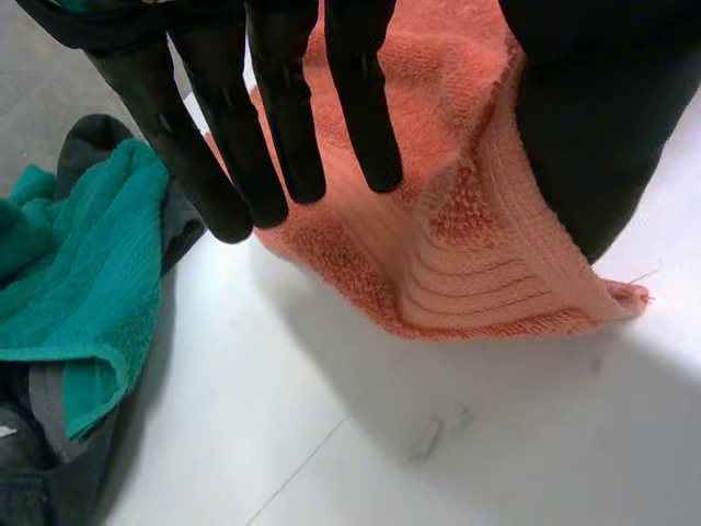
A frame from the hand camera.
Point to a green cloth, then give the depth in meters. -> (77, 297), 0.249m
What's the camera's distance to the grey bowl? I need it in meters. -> not found
